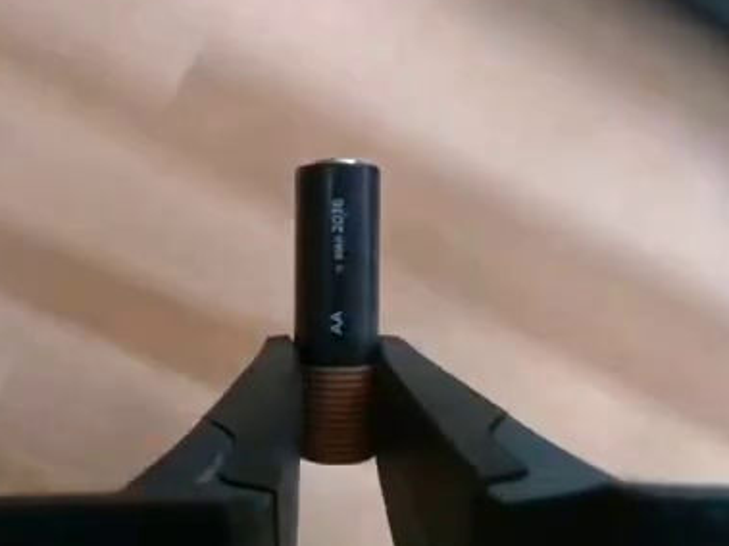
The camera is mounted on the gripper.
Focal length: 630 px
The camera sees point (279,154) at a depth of 14.3 cm.
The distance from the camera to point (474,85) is 16.0 cm.
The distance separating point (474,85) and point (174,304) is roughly 9.2 cm.
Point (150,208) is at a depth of 13.4 cm.
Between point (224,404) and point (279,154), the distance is 7.9 cm.
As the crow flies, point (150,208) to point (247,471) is 8.7 cm.
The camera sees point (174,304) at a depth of 13.5 cm.
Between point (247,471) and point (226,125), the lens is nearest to point (247,471).
